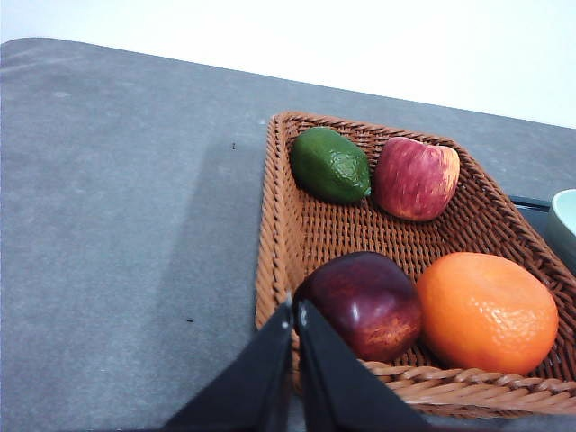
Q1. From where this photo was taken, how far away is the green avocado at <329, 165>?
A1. Approx. 0.347m.

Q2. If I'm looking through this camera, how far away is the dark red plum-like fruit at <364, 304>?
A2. Approx. 0.201m.

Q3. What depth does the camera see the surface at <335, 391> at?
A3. Approx. 0.079m.

